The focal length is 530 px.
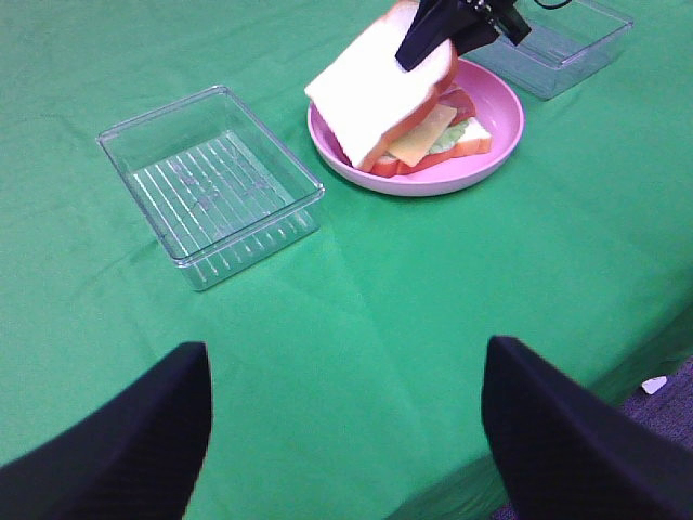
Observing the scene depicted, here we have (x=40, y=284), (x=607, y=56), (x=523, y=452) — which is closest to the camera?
(x=523, y=452)

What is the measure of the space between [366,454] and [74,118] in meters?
0.48

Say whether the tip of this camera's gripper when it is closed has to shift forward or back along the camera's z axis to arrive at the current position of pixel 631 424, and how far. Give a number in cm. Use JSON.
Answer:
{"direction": "back", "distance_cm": 3.8}

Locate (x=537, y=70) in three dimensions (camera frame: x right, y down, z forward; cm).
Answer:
(20.5, -17.6, 57.1)

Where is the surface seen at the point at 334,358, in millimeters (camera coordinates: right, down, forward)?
(-8, 89, 392)

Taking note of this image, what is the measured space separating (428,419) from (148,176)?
349mm

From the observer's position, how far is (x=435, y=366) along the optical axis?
38.5cm

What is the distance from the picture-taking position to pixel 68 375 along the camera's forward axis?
392 millimetres

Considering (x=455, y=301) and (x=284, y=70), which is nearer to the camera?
(x=455, y=301)

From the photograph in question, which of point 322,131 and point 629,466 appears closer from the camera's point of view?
point 629,466

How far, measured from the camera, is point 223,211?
491 millimetres

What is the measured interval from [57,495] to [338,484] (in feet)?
0.99

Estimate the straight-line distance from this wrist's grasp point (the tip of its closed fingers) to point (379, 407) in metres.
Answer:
0.26

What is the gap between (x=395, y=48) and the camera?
0.46 meters

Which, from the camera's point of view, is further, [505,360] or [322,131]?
[322,131]

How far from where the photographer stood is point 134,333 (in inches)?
16.21

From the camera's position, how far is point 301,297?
0.43 metres

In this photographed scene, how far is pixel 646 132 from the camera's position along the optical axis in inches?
21.29

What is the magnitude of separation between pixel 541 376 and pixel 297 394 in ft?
0.98

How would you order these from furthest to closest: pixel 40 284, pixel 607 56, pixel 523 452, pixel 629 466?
pixel 607 56 > pixel 40 284 > pixel 523 452 > pixel 629 466

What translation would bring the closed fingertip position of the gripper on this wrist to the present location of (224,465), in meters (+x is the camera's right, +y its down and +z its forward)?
(-0.077, 0.115, 0.225)

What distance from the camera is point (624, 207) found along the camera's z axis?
1.568 feet

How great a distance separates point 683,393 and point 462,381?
107.1cm

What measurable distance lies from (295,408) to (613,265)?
0.914 ft

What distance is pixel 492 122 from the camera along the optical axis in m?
0.54

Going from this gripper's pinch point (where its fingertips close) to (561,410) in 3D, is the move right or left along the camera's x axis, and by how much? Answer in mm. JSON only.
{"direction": "right", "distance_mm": 35}

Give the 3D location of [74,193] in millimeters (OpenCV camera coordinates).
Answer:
(-258, -41, 515)
